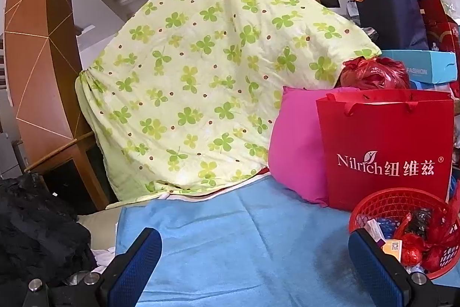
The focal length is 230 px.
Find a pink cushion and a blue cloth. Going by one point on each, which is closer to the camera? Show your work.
Pink cushion: at (295, 150), depth ~ 70.4 cm
Blue cloth: at (254, 298), depth ~ 43.2 cm
Compare the depths: 43.2 < 70.4
Answer: blue cloth
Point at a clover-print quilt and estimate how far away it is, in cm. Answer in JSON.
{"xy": [180, 100], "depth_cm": 108.4}
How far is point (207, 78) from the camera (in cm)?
108.7
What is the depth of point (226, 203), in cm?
85.2
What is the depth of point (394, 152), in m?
0.42
